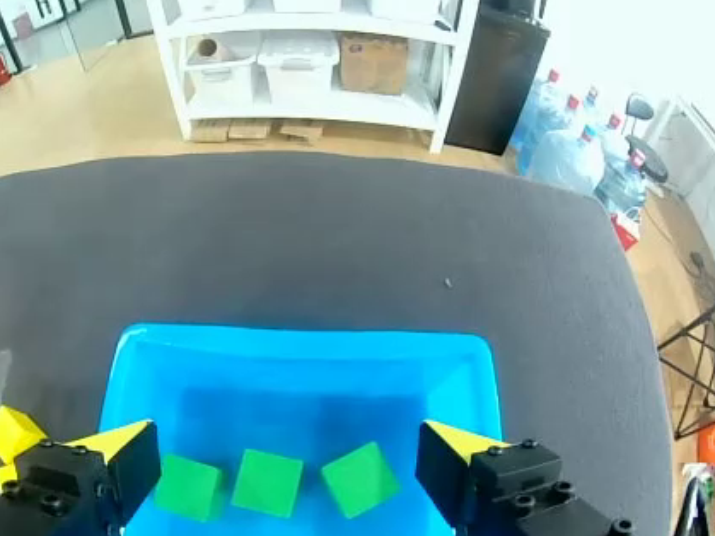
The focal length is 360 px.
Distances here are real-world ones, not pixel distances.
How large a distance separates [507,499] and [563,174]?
4.302 feet

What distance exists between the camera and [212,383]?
18.3cm

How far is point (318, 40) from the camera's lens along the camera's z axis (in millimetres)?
1243

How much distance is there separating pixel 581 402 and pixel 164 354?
0.895 feet

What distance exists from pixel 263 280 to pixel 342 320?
2.41 inches

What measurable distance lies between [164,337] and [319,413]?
9.8 cm

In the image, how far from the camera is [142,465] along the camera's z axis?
0.086m

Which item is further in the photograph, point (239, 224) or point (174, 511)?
point (239, 224)

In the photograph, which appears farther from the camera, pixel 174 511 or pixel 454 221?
pixel 454 221

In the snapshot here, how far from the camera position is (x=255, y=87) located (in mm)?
1300

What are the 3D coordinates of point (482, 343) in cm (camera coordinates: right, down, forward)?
(5.6, 3.2, 15.1)

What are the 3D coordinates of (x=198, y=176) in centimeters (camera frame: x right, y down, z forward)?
(-14.0, -8.6, 29.7)

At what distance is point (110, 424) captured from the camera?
0.114 m

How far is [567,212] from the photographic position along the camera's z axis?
0.326 m

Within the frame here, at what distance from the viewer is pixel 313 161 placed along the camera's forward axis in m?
0.317

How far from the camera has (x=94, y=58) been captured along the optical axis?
1.972 m

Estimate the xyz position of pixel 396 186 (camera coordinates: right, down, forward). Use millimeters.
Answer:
(35, -70, 309)

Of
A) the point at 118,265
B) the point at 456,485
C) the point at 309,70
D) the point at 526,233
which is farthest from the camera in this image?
the point at 309,70

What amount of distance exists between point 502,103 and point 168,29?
1314 mm

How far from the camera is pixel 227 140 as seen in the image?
4.637 ft

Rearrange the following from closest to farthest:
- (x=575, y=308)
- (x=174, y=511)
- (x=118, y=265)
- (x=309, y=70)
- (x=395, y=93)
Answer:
(x=174, y=511) < (x=118, y=265) < (x=575, y=308) < (x=309, y=70) < (x=395, y=93)

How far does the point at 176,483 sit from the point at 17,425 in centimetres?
12.5

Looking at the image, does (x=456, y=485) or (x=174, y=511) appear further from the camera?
(x=174, y=511)
